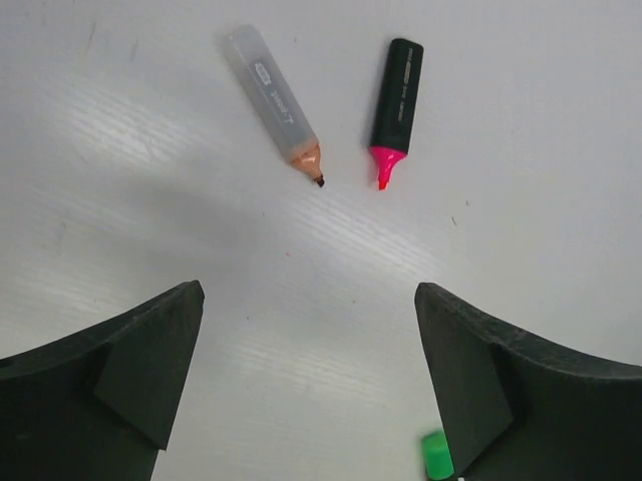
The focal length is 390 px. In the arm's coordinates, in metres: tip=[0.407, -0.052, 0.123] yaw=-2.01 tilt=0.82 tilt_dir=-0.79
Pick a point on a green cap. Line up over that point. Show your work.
Green cap: at (435, 450)
Spot straight below the gripper: (255, 249)
Error right in the picture: about 0.140 m
Error up in the picture: about -0.172 m
Picture right, in the arm's axes = (cos(yaw), sin(yaw)) = (cos(-2.01), sin(-2.01)) = (-0.425, -0.905)
Picture up, in the arm's axes = (-sin(yaw), cos(yaw)) = (0.905, -0.425)
Move = error right * picture right + error up * picture up = 0.140 * (-0.425, -0.905) + (-0.172) * (0.905, -0.425) = (-0.215, -0.054) m
New position = tip + move = (0.407, -0.052) + (-0.215, -0.054) = (0.192, -0.106) m
Distance to move = sqrt((-0.215)^2 + (-0.054)^2) = 0.222 m
Lined up already (within 0.02 m)? 0.222 >= 0.02, so no
